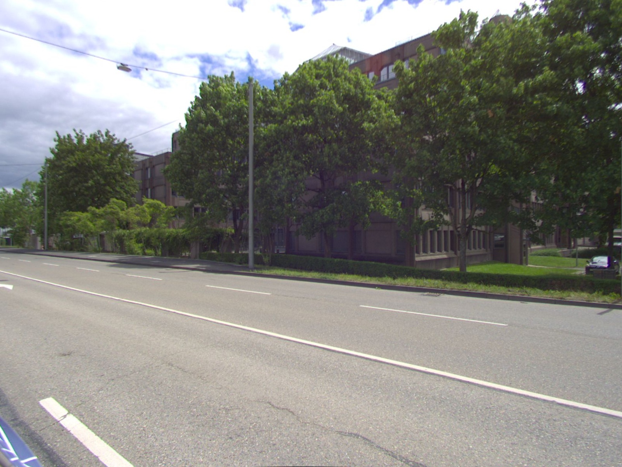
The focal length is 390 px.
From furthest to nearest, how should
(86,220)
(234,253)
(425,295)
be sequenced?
1. (86,220)
2. (234,253)
3. (425,295)

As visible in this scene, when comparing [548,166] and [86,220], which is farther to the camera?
[86,220]

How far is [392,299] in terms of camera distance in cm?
987

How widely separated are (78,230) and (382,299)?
3952 cm

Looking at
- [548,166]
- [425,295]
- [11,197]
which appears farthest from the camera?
[11,197]

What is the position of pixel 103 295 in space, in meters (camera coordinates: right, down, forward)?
(-5.51, 1.60, 10.25)

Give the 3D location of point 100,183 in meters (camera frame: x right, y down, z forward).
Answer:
(-24.47, -5.63, 44.81)

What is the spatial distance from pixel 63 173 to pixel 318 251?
31944mm

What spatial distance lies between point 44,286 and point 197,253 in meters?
17.5

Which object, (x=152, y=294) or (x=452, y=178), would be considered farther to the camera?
(x=452, y=178)

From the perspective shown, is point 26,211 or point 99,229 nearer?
point 99,229

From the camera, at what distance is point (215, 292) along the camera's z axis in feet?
36.8

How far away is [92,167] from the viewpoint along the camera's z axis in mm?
47995

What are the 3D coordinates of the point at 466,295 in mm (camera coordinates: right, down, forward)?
(4179, 1604, 10473)

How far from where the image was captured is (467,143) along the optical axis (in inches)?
594

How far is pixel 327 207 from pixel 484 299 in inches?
493

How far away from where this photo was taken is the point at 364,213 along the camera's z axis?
24208 mm

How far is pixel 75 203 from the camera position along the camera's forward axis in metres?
49.9

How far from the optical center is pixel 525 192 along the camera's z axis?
48.5ft

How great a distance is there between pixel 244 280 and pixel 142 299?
17.6 ft

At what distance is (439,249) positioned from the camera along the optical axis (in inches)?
1228

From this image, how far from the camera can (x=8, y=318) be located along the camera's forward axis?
7230 mm

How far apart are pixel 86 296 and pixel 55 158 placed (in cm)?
4799
